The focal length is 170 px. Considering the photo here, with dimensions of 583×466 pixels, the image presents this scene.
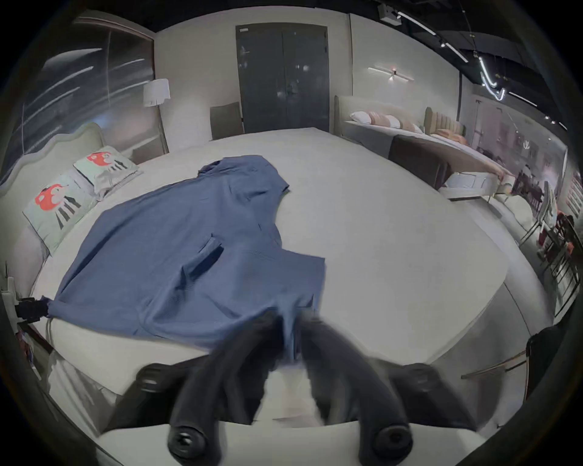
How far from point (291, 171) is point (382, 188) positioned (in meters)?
0.237

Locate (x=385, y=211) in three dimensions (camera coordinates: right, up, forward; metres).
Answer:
(0.177, 0.043, 0.295)

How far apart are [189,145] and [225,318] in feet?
10.045

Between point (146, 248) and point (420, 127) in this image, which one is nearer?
point (146, 248)

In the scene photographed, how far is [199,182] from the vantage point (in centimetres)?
41.2

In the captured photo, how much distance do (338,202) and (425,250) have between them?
17.8 centimetres

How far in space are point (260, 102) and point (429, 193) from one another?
2.798 m

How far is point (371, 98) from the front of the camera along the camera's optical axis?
2.279 meters

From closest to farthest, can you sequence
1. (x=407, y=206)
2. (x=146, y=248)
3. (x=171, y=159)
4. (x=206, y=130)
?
(x=146, y=248) → (x=407, y=206) → (x=171, y=159) → (x=206, y=130)

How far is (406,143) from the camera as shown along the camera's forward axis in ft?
4.068

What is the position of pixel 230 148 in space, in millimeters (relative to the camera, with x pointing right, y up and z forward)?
(-308, 430, 770)

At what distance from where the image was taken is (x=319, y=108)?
2.380m

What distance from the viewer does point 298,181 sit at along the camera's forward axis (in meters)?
0.393

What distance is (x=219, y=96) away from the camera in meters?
1.940

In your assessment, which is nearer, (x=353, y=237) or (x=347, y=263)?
(x=347, y=263)

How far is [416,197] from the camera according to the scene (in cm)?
33.5

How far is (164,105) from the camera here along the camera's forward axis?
172.9cm

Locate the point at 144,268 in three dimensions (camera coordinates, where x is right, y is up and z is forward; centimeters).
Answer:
(-22.1, -5.2, 19.5)

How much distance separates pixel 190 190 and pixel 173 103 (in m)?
2.871

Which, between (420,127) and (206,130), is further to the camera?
(420,127)

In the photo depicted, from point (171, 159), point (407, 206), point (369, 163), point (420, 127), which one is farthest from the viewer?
point (420, 127)

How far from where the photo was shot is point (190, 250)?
22.3cm

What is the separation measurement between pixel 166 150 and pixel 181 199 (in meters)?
2.793
